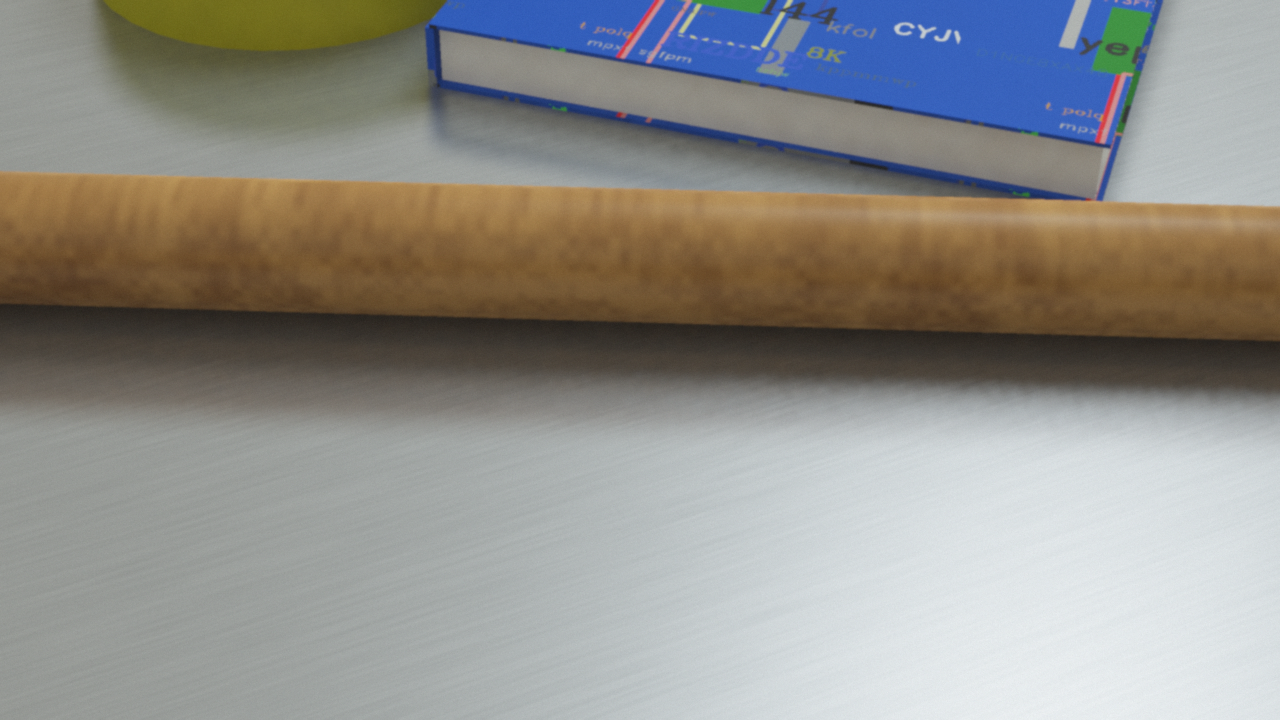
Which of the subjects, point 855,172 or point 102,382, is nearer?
point 102,382

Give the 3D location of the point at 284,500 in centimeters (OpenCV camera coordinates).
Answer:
(-6.1, 2.4, 35.8)

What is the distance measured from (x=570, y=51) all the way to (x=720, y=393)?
103 millimetres

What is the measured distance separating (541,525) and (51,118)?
0.170 meters

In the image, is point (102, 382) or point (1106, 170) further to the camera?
point (1106, 170)

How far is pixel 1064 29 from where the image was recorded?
455 millimetres

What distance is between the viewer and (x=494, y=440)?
1.216ft

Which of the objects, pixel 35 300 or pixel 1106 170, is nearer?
pixel 35 300

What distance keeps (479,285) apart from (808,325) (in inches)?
2.42

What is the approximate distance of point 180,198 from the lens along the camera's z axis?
38.5 cm

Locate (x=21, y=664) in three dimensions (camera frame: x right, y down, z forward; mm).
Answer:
(-97, 48, 328)

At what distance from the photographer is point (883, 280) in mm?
379

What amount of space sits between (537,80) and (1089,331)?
0.455ft

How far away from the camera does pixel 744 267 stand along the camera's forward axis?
1.245 feet

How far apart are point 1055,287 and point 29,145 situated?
0.218 metres

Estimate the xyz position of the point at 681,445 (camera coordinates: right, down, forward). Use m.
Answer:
(0.007, 0.015, 0.370)

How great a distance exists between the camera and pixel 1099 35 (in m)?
0.453

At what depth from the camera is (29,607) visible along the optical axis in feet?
1.107

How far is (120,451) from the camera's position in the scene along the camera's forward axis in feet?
1.207

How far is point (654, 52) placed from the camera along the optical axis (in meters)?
0.447

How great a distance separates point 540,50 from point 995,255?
123 mm
